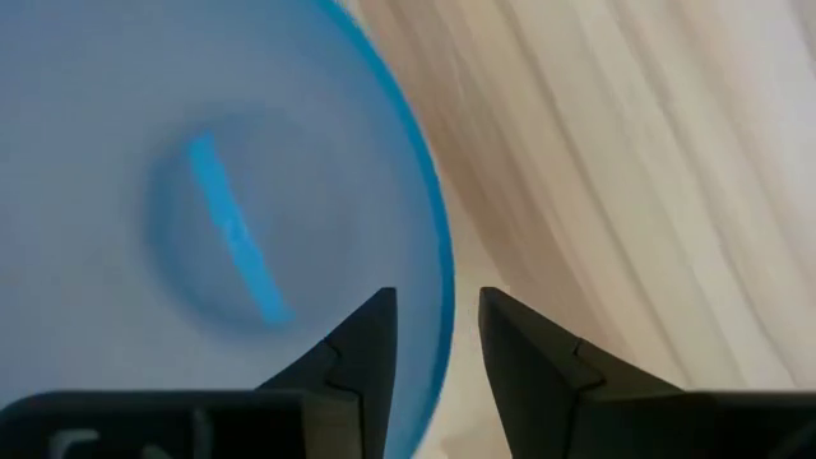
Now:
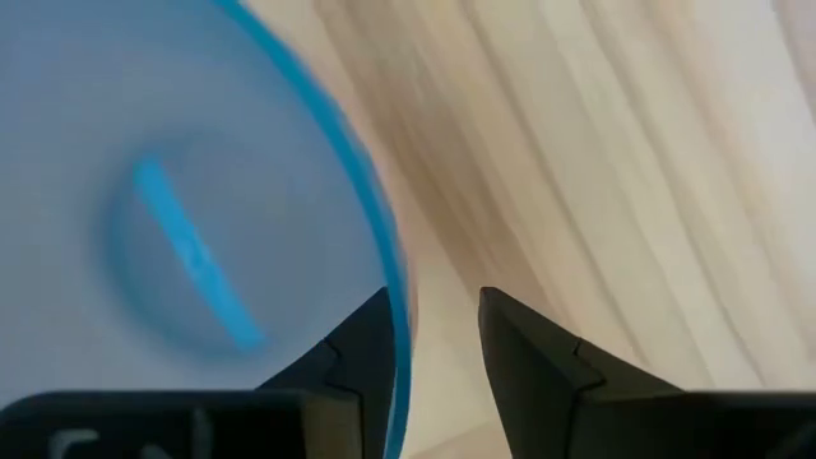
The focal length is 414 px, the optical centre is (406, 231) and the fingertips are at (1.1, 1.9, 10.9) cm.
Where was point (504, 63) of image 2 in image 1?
[539, 60]
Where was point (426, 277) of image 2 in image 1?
[463, 268]
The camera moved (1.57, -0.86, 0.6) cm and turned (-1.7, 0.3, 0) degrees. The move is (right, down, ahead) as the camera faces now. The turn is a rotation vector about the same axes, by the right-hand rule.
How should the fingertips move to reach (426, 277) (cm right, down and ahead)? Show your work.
In image 1: (463, 268)
Lens distortion: small
With the camera's turn undone = (463, 268) rotated by (1.7, -0.3, 0) degrees = (461, 256)
Disparity in x = 461 - 426 = 35 px
Pixels from centre = 461 - 406 = 55 px
Depth = (focal length * move right - pixels from centre * move ahead) / disparity = (414 * 1.57 - 55 * 0.6) / 35 = (649.98 - 33) / 35 = 616.98 / 35 = 17.6 cm
Right of the camera = (x - centre x) * depth / focal length = (426 - 406) * 17.6 / 414 = 0.9 cm
Down from the camera = (y - centre y) * depth / focal length = (277 - 231) * 17.6 / 414 = 2.0 cm
Offset = (right, down, depth) - fingertips = (0.9, 2.0, 17.6) - (1.1, 1.9, 10.9) = (-0.2, 0.1, 6.7) cm
Between the fingers? no
